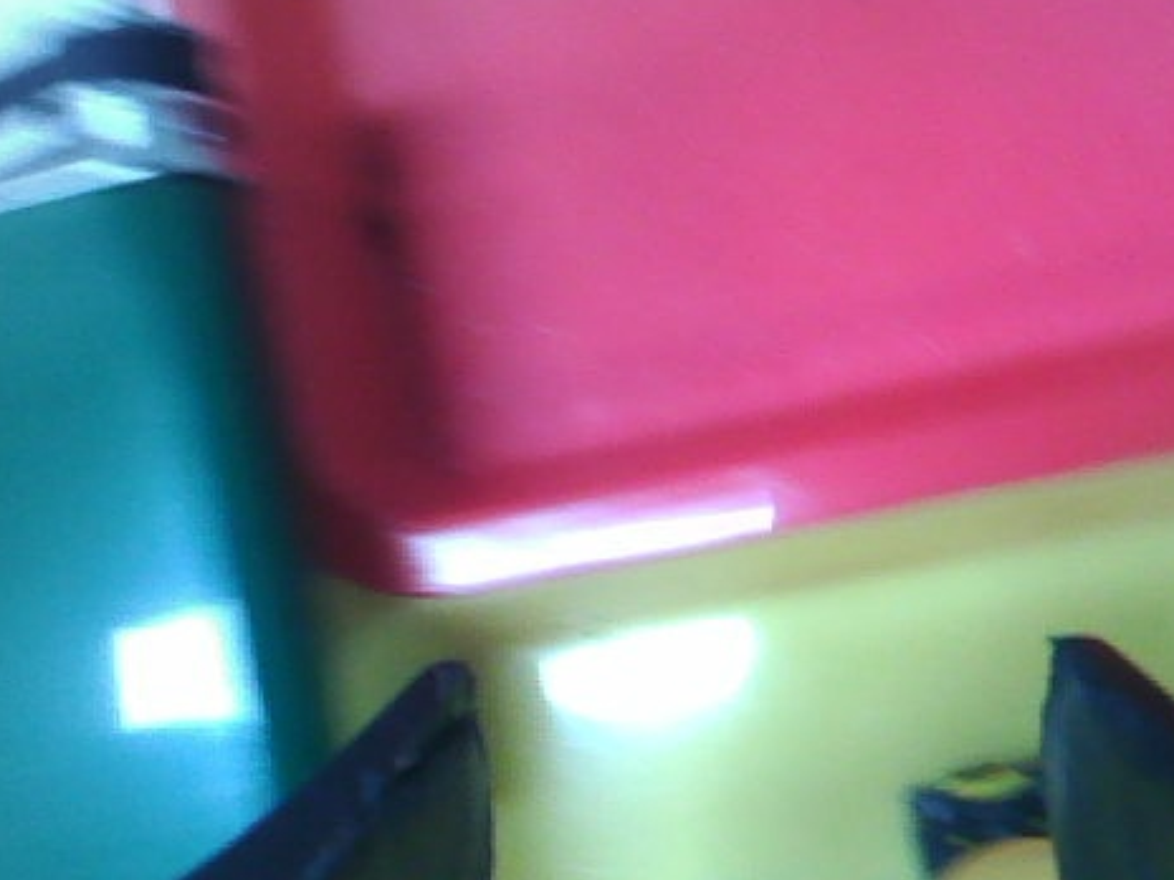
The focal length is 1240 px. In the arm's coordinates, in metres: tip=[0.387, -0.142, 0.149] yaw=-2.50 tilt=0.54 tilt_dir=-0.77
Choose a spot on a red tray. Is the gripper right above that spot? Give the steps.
Red tray: pixel (735, 185)
Going straight down, the gripper lands at: (845, 683)
Gap right in the image ≈ -0.019 m
Gap up in the image ≈ 0.102 m
Image right, in the arm's axes = (cos(yaw), sin(yaw)) = (cos(-2.50), sin(-2.50)) = (-0.801, -0.598)
Image up, in the arm's axes = (-sin(yaw), cos(yaw)) = (0.598, -0.801)
Move = gap right × image right + gap up × image up = -0.019 × (-0.801, -0.598) + 0.102 × (0.598, -0.801) = (0.076, -0.070) m
Goal = tip + move = (0.387, -0.142) + (0.076, -0.070) = (0.463, -0.212) m
Distance to move = √(0.076² + (-0.070)²) = 0.103 m
Lined up (within 0.02 m)? 0.103 ≥ 0.02, so no
